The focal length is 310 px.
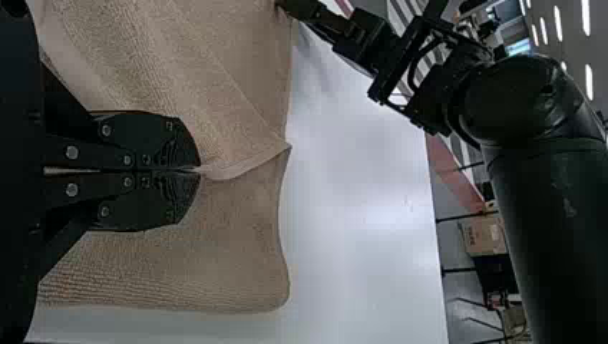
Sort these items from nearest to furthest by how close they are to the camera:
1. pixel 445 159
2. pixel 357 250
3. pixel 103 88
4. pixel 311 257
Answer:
pixel 103 88 < pixel 311 257 < pixel 357 250 < pixel 445 159

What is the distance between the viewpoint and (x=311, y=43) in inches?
19.33

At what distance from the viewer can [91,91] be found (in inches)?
7.84

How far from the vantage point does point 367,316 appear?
1.369 ft

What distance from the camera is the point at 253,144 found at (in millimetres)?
303

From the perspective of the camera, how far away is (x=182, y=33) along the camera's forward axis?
263 mm

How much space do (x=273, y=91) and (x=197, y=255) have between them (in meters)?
0.22

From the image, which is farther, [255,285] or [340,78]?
[340,78]

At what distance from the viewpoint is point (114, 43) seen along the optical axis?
214mm

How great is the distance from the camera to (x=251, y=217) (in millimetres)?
290

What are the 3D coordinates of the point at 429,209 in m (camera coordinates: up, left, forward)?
(-0.092, -0.295, 0.729)

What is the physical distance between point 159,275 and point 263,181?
0.14 metres

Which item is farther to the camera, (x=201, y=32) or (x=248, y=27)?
(x=248, y=27)

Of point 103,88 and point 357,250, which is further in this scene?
point 357,250

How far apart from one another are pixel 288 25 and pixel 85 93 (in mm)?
304

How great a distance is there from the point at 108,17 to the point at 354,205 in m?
0.37

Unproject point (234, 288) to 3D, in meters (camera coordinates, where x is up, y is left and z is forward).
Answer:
(-0.095, 0.056, 0.248)

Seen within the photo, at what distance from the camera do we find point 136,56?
0.731 feet

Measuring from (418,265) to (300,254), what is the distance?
0.35 meters

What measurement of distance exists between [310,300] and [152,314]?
0.575 feet

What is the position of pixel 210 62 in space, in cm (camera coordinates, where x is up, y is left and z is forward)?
(9.9, 8.6, 28.2)

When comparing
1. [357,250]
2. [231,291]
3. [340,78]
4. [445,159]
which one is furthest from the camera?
[445,159]

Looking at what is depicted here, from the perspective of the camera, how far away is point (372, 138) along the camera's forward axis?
0.58 metres
